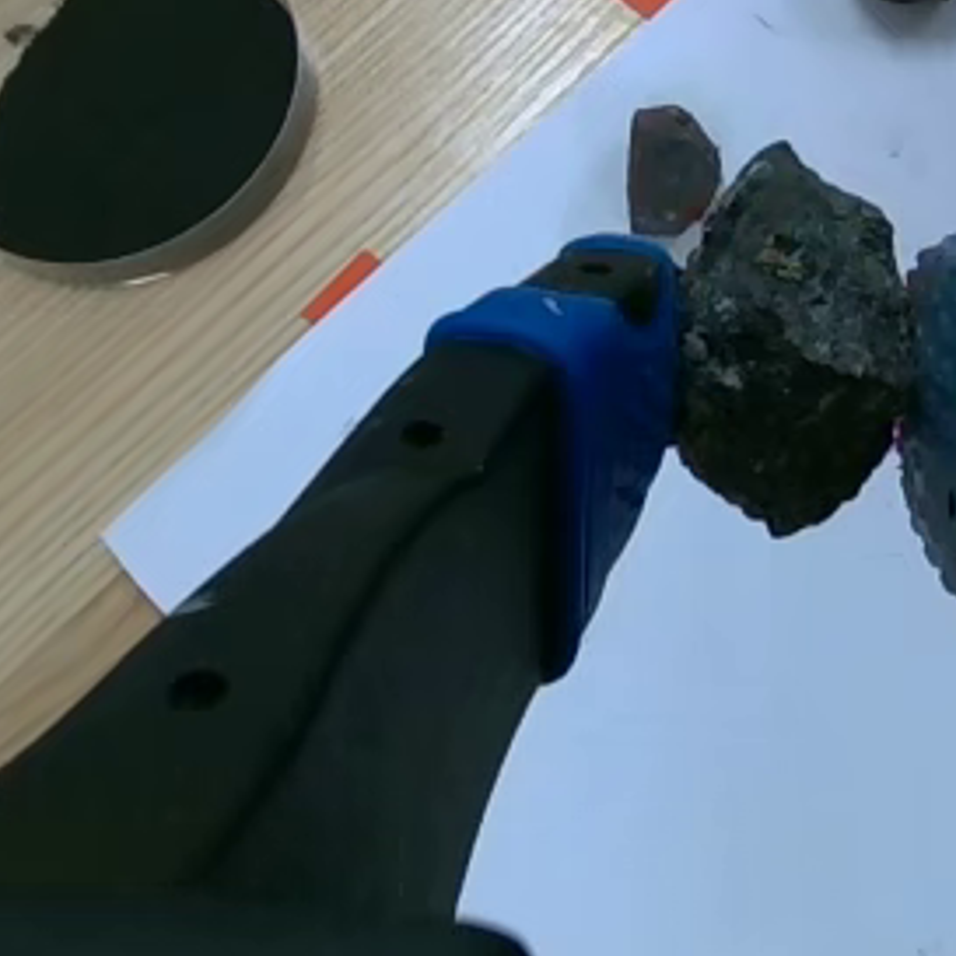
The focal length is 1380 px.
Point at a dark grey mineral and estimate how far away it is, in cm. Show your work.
Pixel: (800, 313)
Opposite edges: (686, 336), (913, 343)
Apparent size = √((913 − 686)² + (343 − 336)²) = 227 px
Actual size ≈ 2.2 cm
Depth = focal length × actual size / apparent size = 1380 × 2.2 / 227 = 13.4 cm
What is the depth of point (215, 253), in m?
0.30
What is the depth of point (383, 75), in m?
0.32
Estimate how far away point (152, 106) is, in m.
0.32
